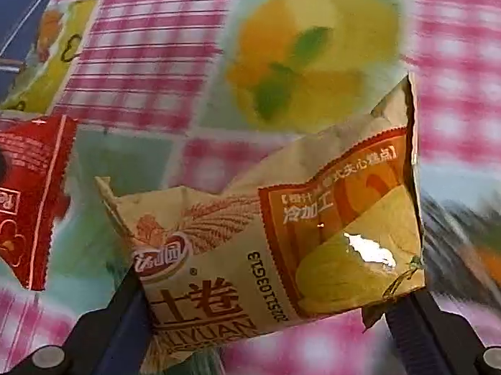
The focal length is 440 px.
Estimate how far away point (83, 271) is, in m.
0.23
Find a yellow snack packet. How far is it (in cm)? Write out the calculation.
Pixel: (314, 232)
Opposite edges: (138, 273), (414, 183)
Span in the image = sqrt((414 - 138)**2 + (273 - 183)**2) = 290 px
Physical span ~ 6.6 cm
Depth = focal length * physical span / span in the image = 440 * 6.6 / 290 = 10.0 cm
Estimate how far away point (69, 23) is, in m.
0.34
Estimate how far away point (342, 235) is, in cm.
9.0
